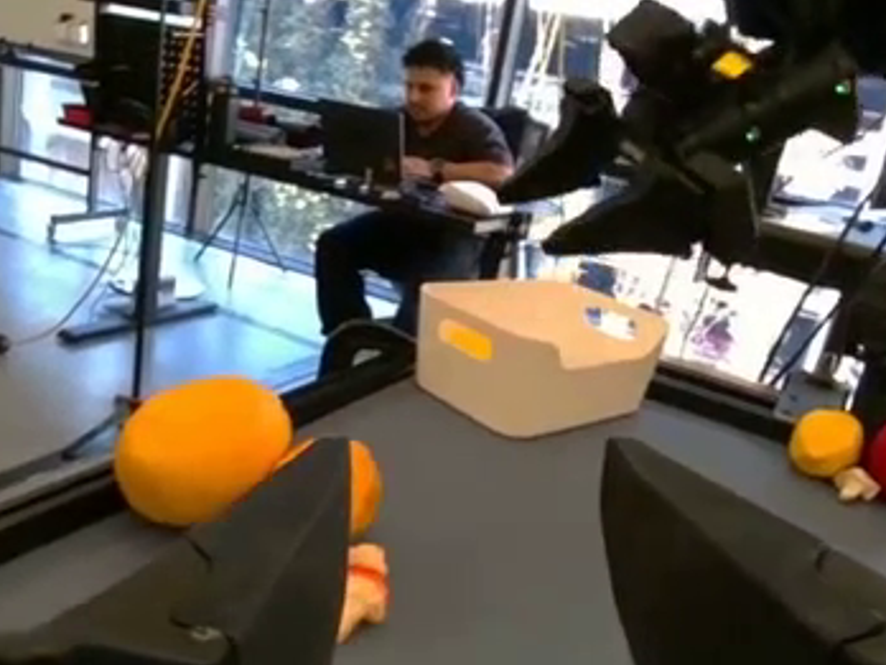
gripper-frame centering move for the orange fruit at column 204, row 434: Left by 0.110 m; down by 0.131 m
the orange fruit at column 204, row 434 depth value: 0.412 m
